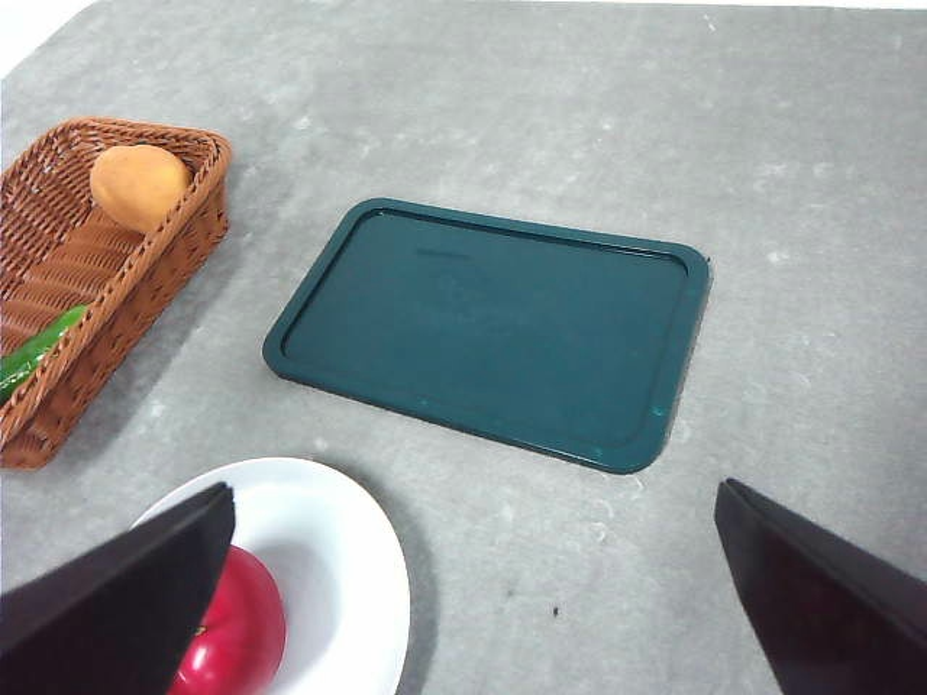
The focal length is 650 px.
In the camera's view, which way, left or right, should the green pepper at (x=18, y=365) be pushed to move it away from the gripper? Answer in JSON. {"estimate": "left"}
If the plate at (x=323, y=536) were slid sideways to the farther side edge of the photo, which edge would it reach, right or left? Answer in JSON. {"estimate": "right"}
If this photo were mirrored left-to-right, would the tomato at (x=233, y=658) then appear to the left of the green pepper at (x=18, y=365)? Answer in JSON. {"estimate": "yes"}
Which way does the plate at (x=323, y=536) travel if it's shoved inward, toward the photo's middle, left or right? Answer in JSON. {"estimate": "right"}
